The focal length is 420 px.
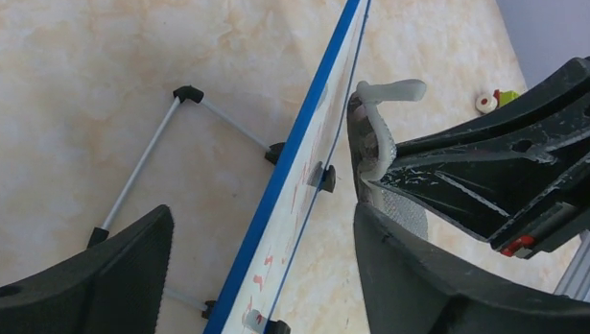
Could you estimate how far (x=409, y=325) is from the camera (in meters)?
0.094

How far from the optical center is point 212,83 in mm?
359

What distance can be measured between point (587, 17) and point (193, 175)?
74.3cm

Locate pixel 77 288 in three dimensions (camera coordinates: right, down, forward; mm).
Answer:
(-40, 22, 73)

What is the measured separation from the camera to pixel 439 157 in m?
0.237

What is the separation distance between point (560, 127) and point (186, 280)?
0.263 metres

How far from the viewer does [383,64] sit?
0.518 m

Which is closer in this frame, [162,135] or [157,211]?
[157,211]

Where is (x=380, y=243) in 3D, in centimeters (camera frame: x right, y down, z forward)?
(2.3, 2.1, 11.6)

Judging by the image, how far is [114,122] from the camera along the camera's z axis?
30.0 centimetres

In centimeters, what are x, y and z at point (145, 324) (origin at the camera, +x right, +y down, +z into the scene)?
(-4.1, 4.3, 11.1)

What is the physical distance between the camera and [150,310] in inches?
4.60

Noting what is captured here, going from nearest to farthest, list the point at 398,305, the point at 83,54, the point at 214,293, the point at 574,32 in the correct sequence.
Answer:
the point at 398,305 → the point at 83,54 → the point at 214,293 → the point at 574,32

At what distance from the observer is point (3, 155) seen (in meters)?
0.252

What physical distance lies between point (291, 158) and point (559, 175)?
0.145m

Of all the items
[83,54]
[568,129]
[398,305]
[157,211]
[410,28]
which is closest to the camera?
[398,305]

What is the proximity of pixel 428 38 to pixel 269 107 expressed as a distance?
12.35 inches

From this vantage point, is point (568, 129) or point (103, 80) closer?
point (568, 129)

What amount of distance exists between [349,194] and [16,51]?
1.064 feet

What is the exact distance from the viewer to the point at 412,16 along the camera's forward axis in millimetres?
576

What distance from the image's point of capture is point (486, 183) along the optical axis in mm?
240
